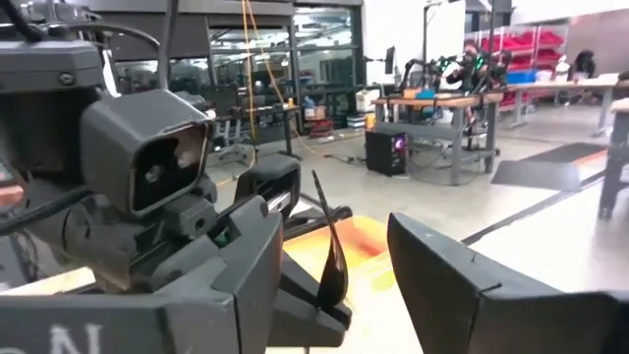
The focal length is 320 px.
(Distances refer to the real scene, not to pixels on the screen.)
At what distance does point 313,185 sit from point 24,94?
332.5 cm

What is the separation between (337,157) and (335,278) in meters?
4.270

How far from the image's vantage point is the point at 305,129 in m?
5.484

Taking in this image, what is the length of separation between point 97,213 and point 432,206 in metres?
2.792

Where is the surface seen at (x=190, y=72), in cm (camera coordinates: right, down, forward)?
(-158.8, -132.6, 414.1)

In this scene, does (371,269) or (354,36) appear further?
(354,36)

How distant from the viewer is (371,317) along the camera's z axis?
1.403ft

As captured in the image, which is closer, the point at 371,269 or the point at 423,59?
the point at 371,269

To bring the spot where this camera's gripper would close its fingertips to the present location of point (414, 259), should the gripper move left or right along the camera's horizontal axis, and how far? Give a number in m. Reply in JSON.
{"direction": "right", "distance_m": 0.017}

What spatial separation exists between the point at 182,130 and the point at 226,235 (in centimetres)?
6.2

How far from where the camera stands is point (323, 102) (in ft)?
17.857

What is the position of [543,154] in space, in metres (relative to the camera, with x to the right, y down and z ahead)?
(2.683, -0.227, 3.689)

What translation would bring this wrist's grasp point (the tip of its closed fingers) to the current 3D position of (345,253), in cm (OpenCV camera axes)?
(4.9, 12.3, 46.8)

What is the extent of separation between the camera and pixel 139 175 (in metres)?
0.145

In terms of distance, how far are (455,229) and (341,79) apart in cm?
371.9

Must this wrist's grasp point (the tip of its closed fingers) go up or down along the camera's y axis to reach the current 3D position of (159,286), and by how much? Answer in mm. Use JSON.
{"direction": "down", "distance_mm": 29}

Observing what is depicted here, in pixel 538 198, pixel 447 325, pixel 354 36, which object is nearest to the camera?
pixel 447 325

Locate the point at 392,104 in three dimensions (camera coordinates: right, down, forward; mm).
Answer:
(880, -766, 3516)

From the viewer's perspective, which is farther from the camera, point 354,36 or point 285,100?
point 354,36

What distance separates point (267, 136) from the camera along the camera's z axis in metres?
4.905

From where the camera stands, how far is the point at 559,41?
509.8cm

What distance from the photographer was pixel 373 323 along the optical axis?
1.373ft

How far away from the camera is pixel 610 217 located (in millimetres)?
2225

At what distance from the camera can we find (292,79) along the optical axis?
4.779 m

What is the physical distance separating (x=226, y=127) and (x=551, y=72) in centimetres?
497.4

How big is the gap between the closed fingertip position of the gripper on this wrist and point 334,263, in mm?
39

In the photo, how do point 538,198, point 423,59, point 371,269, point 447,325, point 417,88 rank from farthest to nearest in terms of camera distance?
point 423,59 → point 417,88 → point 538,198 → point 371,269 → point 447,325
